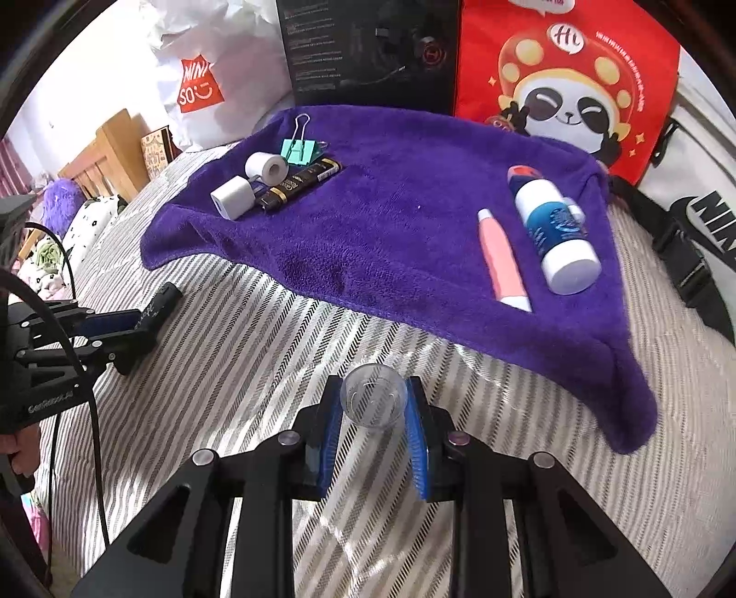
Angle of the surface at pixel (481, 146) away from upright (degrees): 33
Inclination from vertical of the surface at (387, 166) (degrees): 89
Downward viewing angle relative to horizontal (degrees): 56
